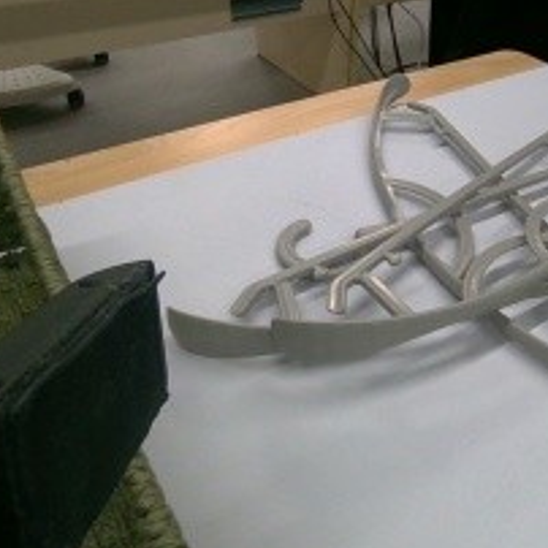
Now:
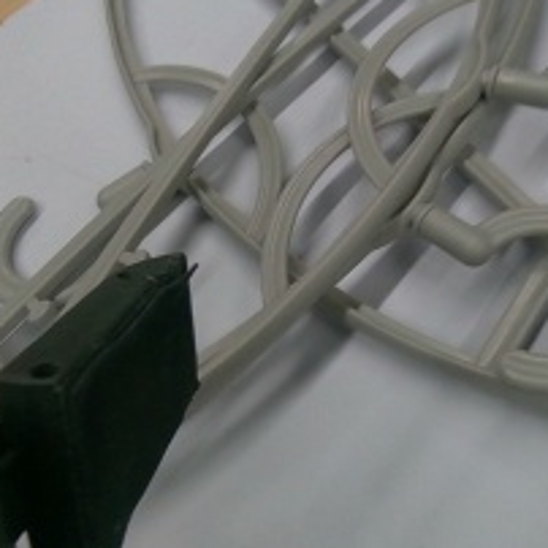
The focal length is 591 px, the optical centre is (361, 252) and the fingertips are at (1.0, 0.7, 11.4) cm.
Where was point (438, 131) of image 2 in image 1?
out of view
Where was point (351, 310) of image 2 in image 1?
[511, 324]
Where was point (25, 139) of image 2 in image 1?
[307, 193]
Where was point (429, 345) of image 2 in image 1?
out of view
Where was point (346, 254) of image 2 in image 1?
[518, 290]
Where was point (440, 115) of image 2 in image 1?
out of view
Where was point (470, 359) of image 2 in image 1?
out of view
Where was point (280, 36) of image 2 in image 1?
[480, 185]
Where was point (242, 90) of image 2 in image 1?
[454, 205]
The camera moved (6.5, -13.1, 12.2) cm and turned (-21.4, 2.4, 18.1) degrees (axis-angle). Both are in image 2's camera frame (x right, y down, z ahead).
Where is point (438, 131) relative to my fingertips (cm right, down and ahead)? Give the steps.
Same point in image 1: out of view, so can't triangulate
Depth by eye ~ 21.5 cm
Right of the camera = (x - centre x) * depth / focal length = (438 - 361) * 21.5 / 591 = 2.8 cm
Down from the camera = (y - centre y) * depth / focal length = (131 - 252) * 21.5 / 591 = -4.4 cm
Offset = (right, down, depth) - fingertips = (2.8, -4.4, 21.5) - (1.0, 0.7, 11.4) = (1.8, -5.1, 10.1) cm
Between the fingers? no
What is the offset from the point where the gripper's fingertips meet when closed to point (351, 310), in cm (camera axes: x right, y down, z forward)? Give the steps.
Same point in image 1: (511, 324)
Lens distortion: small
With the camera's turn undone = (511, 324) rotated by (21.4, -2.4, -18.1) degrees = (470, 55)
Disparity in y = 55 - 310 = -255 px
Pixels from centre = 55 - 252 = -197 px
Depth = (focal length * move down - pixels from centre * move ahead) / disparity = (591 * (-13.1) - (-197) * 12.2) / (-255) = (-7742.1 - (-2403.4)) / (-255) = -5338.7 / (-255) = 20.9 cm
Right of the camera = (x - centre x) * depth / focal length = (351 - 361) * 20.9 / 591 = -0.4 cm
Down from the camera = (y - centre y) * depth / focal length = (310 - 252) * 20.9 / 591 = 2.1 cm
Offset = (right, down, depth) - fingertips = (-0.4, 2.1, 20.9) - (1.0, 0.7, 11.4) = (-1.4, 1.4, 9.5) cm
Between the fingers? no
